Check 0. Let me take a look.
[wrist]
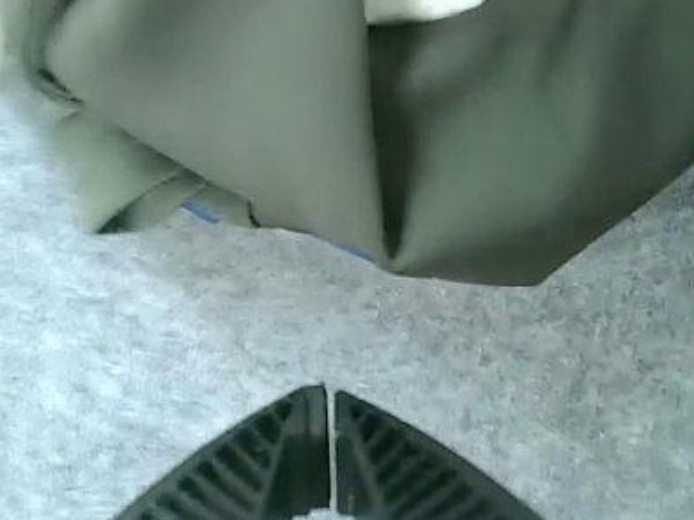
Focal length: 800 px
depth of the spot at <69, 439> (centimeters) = 27.8
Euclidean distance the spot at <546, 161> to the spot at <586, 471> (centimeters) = 11.8
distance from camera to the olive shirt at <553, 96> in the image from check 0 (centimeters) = 16.1
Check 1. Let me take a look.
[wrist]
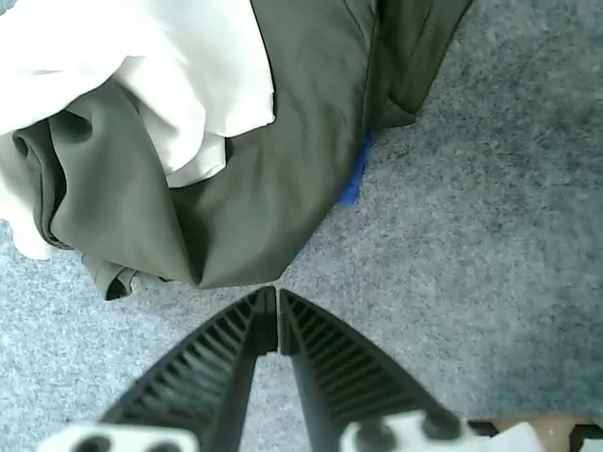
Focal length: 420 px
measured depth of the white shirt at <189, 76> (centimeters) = 17.6
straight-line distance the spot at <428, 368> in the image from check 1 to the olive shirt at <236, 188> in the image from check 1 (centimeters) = 14.9
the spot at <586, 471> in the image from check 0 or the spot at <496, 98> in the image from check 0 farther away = spot at <586, 471> in the image from check 0
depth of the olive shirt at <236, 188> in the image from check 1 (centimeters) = 20.2
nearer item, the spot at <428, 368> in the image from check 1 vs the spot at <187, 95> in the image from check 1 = spot at <187, 95> in the image from check 1
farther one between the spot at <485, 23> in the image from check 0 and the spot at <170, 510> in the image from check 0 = spot at <485, 23> in the image from check 0
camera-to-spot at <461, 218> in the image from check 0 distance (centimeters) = 15.9
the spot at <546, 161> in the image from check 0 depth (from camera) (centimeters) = 15.9
